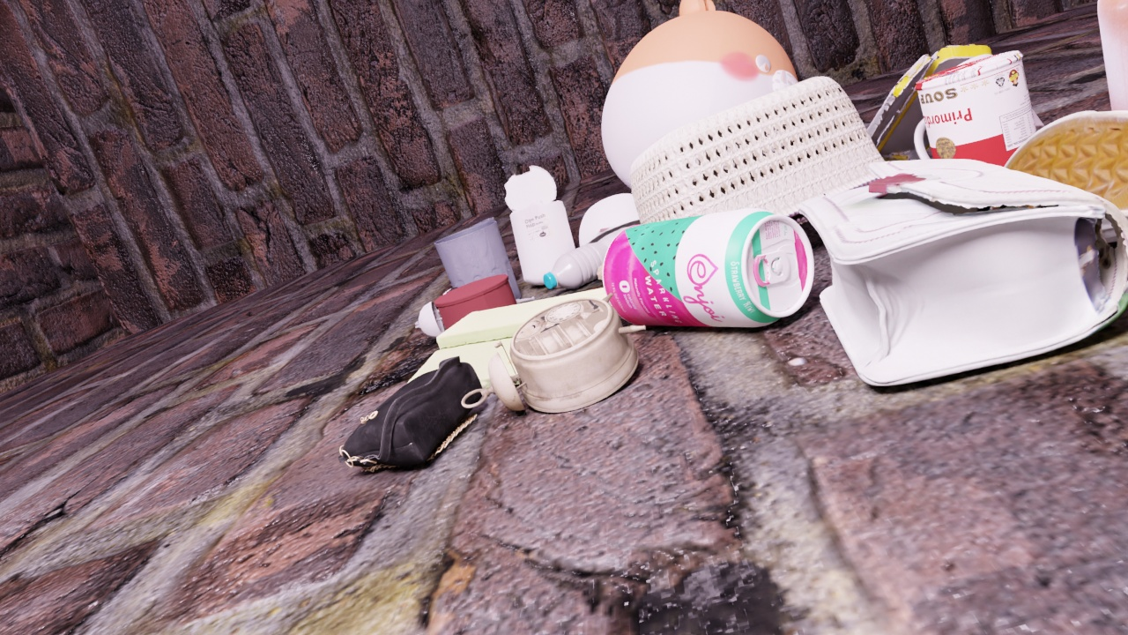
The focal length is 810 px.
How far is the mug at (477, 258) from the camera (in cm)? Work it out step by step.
Edges: (489, 217), (517, 298)
Physical size ~ 11.1 cm
Size in pixels = sqrt((517 - 489)**2 + (298 - 217)**2) = 86 px
Depth = focal length * physical size / size in pixels = 810 * 11.1 / 86 = 104.5 cm
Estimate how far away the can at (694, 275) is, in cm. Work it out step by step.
Edges: (601, 271), (814, 271)
Physical size ~ 17.0 cm
Size in pixels = 814 - 601 = 213 px
Depth = focal length * physical size / size in pixels = 810 * 17.0 / 213 = 64.6 cm
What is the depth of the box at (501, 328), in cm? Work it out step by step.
Edges: (410, 378), (605, 290)
Physical size ~ 19.4 cm
Size in pixels = sqrt((605 - 410)**2 + (378 - 290)**2) = 214 px
Depth = focal length * physical size / size in pixels = 810 * 19.4 / 214 = 73.4 cm
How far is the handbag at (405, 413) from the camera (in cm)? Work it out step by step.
Edges: (349, 466), (472, 368)
Physical size ~ 11.9 cm
Size in pixels = sqrt((472 - 349)**2 + (466 - 368)**2) = 157 px
Depth = focal length * physical size / size in pixels = 810 * 11.9 / 157 = 61.4 cm
